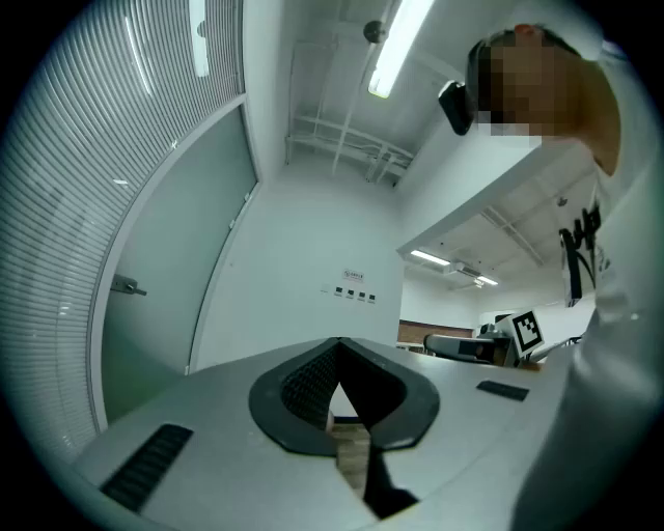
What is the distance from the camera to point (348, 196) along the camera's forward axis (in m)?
2.135

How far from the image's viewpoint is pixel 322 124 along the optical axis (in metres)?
1.786

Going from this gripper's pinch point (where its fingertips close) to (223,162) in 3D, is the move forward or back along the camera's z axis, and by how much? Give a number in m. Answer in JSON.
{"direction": "forward", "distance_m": 0.805}

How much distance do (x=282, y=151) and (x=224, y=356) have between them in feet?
8.376

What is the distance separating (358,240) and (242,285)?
1.416 metres

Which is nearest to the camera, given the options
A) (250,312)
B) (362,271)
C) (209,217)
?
(209,217)

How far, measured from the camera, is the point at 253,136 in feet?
3.508

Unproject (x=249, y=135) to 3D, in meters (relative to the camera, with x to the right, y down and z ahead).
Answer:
(-0.709, -1.116, 1.019)

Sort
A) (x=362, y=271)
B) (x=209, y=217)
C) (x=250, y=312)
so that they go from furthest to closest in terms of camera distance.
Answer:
(x=362, y=271) > (x=250, y=312) > (x=209, y=217)

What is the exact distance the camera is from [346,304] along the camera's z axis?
163.2cm

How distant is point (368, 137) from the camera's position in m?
1.788

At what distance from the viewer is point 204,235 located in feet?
3.237

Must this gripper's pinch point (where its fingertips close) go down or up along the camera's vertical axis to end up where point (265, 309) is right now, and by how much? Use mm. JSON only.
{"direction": "down", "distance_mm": 374}

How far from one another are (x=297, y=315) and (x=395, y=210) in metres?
2.099

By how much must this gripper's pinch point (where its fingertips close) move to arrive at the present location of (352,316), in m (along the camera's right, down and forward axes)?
(0.201, 0.493, 1.496)

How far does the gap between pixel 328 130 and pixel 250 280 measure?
2.272 meters

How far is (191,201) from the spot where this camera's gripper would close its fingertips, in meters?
1.189

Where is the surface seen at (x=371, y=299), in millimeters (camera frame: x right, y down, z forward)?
(447, 384, 1724)

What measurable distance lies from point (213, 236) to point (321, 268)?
107.3 cm

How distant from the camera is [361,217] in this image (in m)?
2.065

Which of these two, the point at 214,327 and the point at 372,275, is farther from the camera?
the point at 372,275

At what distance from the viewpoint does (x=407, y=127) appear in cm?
159.1

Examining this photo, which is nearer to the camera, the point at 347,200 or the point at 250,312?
the point at 250,312

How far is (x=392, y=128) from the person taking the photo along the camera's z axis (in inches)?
65.73

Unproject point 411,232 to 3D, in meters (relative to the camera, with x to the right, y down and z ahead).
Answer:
(1.012, -0.419, 1.867)

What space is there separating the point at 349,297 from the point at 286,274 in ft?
2.304

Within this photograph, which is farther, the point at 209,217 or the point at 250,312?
the point at 250,312
